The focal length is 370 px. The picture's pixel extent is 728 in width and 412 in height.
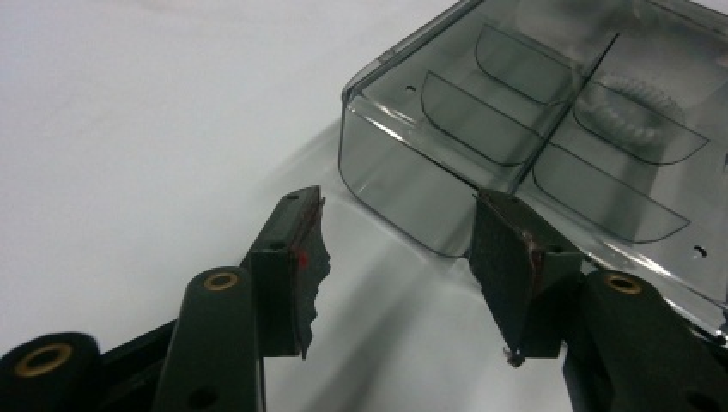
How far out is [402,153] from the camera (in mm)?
119

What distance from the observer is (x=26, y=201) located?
138mm

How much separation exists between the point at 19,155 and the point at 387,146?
0.487ft

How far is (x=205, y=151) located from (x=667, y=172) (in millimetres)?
223

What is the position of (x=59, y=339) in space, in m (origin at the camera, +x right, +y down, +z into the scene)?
(-0.045, 0.019, 0.054)

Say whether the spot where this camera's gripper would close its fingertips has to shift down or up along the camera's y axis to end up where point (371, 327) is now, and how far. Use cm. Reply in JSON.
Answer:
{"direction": "down", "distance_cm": 3.4}

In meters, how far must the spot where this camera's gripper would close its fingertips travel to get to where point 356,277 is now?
0.03

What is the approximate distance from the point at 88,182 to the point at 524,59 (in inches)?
9.22

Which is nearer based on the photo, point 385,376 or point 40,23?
point 385,376

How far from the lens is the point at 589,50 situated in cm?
22.4

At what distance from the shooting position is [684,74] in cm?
20.4

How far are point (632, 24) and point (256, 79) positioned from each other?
208mm

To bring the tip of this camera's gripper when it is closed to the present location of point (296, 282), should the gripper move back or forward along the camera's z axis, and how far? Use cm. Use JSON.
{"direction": "back", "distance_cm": 4.4}

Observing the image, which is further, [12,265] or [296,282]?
[12,265]

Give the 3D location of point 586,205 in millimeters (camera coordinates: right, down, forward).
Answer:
(102, -1, 170)

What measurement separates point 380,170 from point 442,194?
0.03 metres

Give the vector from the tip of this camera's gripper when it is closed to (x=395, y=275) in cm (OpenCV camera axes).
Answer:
(0.2, 1.9, 2.7)

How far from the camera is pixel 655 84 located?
214 millimetres

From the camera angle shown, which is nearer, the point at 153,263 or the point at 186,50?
the point at 153,263

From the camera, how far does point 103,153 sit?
154 mm

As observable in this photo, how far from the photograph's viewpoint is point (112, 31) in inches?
7.80

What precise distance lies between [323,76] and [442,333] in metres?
0.14

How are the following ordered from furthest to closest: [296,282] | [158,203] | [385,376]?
[158,203]
[385,376]
[296,282]

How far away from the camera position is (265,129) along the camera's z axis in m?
0.17

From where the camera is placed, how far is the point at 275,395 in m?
0.11

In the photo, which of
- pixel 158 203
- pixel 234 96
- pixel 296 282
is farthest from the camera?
pixel 234 96

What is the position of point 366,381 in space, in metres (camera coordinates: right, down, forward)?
(0.001, 0.056, 0.119)
